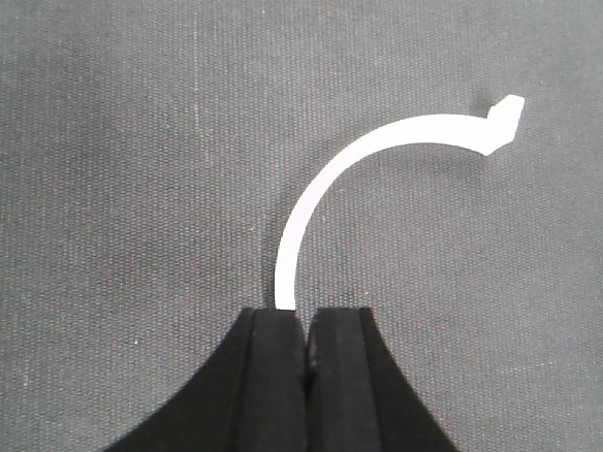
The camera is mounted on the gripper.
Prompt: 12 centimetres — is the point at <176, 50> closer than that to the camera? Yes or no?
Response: no

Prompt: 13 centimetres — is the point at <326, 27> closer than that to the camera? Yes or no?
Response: no

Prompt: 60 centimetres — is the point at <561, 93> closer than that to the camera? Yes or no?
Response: yes

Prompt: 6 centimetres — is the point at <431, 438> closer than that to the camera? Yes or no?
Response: no

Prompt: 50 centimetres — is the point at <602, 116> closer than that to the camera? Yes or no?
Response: yes

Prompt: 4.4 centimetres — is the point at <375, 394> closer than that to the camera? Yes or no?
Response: no

